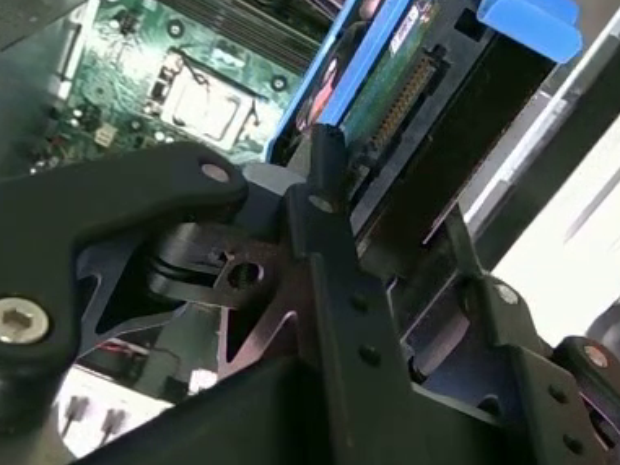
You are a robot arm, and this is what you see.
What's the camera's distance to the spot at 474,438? 0.088 metres.
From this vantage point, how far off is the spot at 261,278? 0.118 metres.
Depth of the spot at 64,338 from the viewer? 0.069 metres.
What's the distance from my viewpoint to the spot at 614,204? 0.485 metres.
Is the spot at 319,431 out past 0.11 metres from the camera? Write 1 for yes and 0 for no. 0
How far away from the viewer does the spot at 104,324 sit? 0.103 metres.
